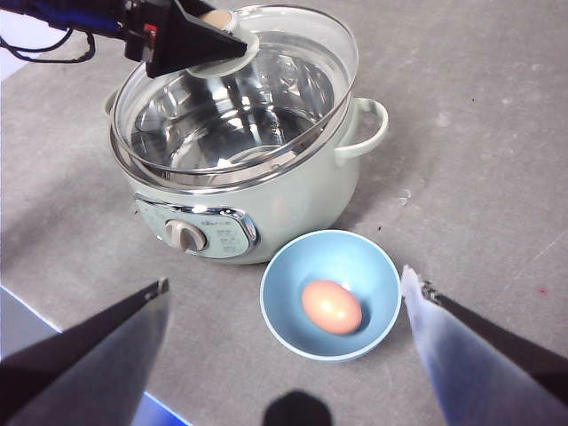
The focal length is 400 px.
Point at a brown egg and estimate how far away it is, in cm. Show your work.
Pixel: (332, 308)
Opposite edges: (319, 326), (344, 289)
Size in the image = √((344 - 319)² + (326 - 289)²) = 45 px
True size ≈ 3.9 cm
Depth = focal length · true size / size in the image = 400 · 3.9 / 45 = 34.7 cm
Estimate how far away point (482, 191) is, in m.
0.444
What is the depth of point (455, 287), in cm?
38.4
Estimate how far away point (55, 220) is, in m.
0.515
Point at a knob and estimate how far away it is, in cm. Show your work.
Pixel: (186, 237)
Opposite edges: (165, 229), (205, 245)
Size in the image = √((205 - 165)² + (245 - 229)²) = 43 px
True size ≈ 3.8 cm
Depth = focal length · true size / size in the image = 400 · 3.8 / 43 = 35.3 cm
